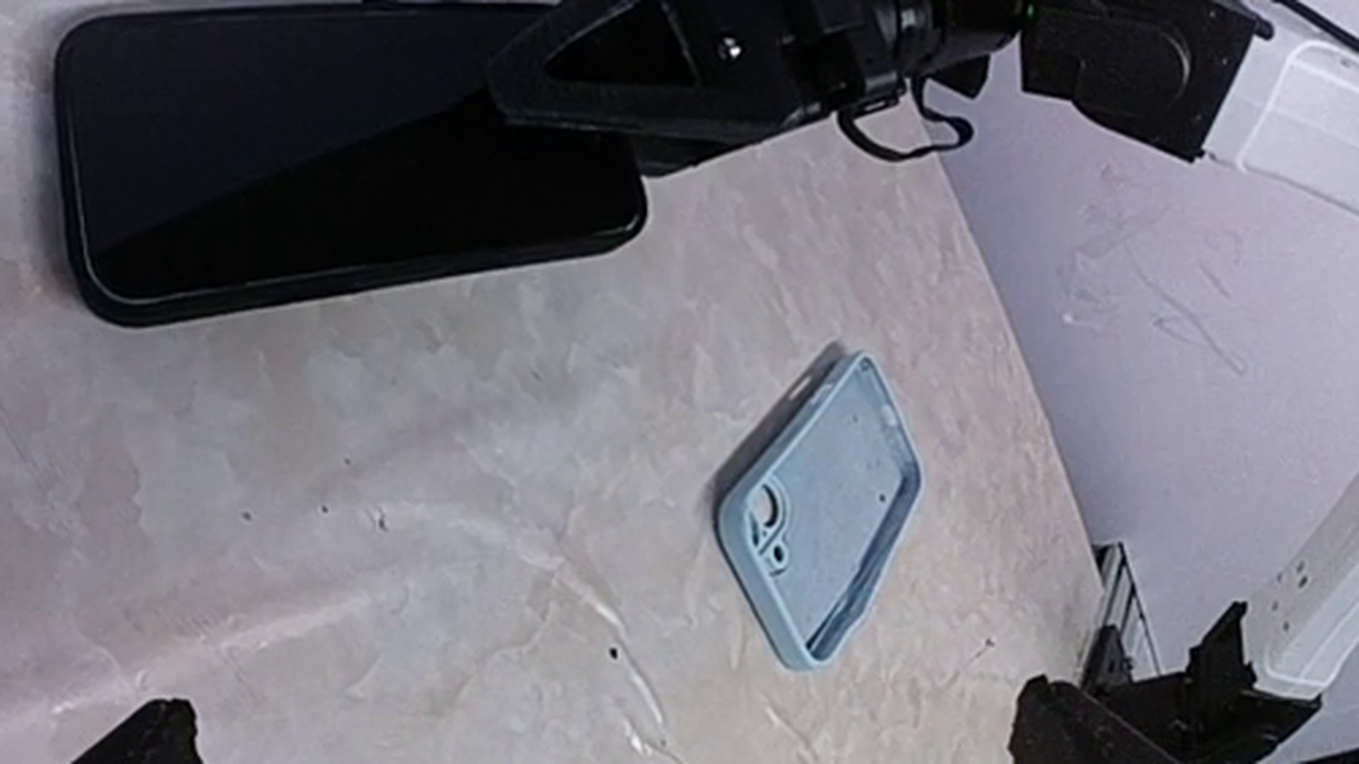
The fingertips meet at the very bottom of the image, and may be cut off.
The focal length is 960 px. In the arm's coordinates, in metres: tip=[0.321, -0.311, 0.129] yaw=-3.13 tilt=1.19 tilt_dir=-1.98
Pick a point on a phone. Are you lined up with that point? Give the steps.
Phone: pixel (258, 158)
Where the gripper would land if lowered straight down: (184, 758)
Error right in the image ~ -0.011 m (as if seen from straight overhead; perspective puts the point's pixel right of the landing spot)
Error up in the image ~ 0.137 m
Image right, in the arm's axes = (cos(yaw), sin(yaw)) = (cos(-3.13), sin(-3.13)) = (-1.000, -0.012)
Image up, in the arm's axes = (-sin(yaw), cos(yaw)) = (0.012, -1.000)
Move = error right * image right + error up * image up = -0.011 * (-1.000, -0.012) + 0.137 * (0.012, -1.000) = (0.013, -0.137) m
Target = tip + move = (0.321, -0.311) + (0.013, -0.137) = (0.334, -0.448) m
Distance to move = sqrt(0.013**2 + (-0.137)**2) = 0.138 m
Lined up (within 0.02 m)? 0.138 >= 0.02, so no
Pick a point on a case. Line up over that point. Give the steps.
Case: pixel (813, 524)
Where the gripper would land if lowered straight down: (184, 758)
Error right in the image ~ 0.235 m
Error up in the image ~ 0.102 m
Image right, in the arm's axes = (cos(yaw), sin(yaw)) = (cos(-3.13), sin(-3.13)) = (-1.000, -0.012)
Image up, in the arm's axes = (-sin(yaw), cos(yaw)) = (0.012, -1.000)
Move = error right * image right + error up * image up = 0.235 * (-1.000, -0.012) + 0.102 * (0.012, -1.000) = (-0.234, -0.105) m
Target = tip + move = (0.321, -0.311) + (-0.234, -0.105) = (0.087, -0.416) m
Distance to move = sqrt((-0.234)**2 + (-0.105)**2) = 0.256 m
Lined up already (within 0.02 m)? 0.256 >= 0.02, so no
